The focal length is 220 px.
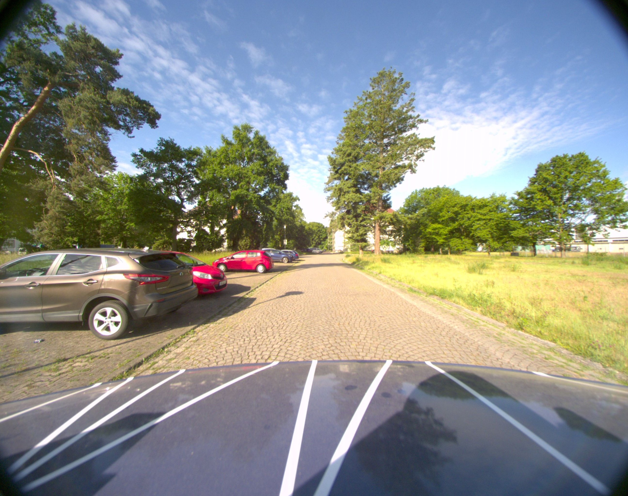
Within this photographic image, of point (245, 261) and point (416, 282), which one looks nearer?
point (416, 282)

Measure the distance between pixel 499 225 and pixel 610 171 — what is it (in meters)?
12.2

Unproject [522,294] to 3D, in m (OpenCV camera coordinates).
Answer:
(6.96, 1.49, 7.42)

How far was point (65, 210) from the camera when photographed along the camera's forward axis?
18351 millimetres

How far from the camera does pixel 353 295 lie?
306 inches

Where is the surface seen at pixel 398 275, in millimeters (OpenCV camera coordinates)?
(4371, 1302, 11611)

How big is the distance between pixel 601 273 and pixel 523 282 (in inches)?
280

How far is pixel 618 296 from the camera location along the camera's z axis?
23.1 feet

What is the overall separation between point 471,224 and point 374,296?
40.0 metres

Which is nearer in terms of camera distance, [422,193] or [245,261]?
[245,261]

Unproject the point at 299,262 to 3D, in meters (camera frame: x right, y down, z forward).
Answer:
(-1.93, 1.48, 26.34)

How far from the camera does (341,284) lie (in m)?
10.0

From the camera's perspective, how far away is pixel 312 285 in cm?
986

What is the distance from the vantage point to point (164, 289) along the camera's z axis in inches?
164

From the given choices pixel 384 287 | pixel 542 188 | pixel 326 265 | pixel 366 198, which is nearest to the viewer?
pixel 384 287

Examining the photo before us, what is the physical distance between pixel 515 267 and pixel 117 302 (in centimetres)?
2250

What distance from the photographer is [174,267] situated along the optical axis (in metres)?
4.97

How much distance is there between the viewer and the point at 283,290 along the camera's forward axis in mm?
8763

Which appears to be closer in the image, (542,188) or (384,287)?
(384,287)

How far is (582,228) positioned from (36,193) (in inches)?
2007

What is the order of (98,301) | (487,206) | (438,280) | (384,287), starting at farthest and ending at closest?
(487,206)
(438,280)
(384,287)
(98,301)

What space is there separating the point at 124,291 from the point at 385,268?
46.7 ft

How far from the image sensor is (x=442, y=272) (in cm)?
1319
